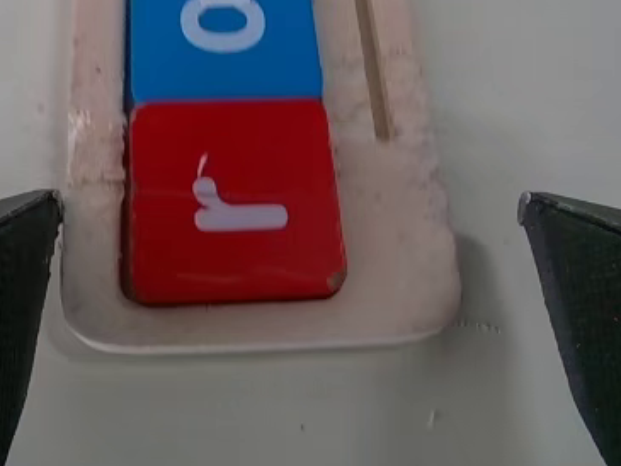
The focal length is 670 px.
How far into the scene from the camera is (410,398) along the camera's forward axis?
0.331 ft

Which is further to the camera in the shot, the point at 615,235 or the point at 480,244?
the point at 480,244

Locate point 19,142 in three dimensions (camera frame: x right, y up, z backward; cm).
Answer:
(-4.8, 1.5, -10.5)

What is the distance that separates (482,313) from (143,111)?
6.1 centimetres

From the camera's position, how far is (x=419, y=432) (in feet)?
0.327

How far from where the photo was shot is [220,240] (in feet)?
0.316

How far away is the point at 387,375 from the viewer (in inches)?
4.00

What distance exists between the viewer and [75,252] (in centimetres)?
9.7

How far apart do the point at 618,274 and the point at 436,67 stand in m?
0.052

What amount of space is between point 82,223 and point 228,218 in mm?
23

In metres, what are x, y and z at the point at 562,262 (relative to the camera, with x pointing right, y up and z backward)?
(0.033, -0.004, -0.095)

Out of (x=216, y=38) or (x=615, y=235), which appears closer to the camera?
(x=615, y=235)

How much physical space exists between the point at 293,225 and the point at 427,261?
0.023 meters

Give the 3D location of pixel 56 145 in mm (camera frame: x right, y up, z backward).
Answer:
(-42, 14, -106)

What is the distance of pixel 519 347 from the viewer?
0.349ft

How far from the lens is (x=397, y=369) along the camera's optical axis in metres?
0.102

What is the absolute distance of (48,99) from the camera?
0.357 feet

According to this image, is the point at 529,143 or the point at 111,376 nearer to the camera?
the point at 111,376

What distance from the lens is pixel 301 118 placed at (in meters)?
0.104
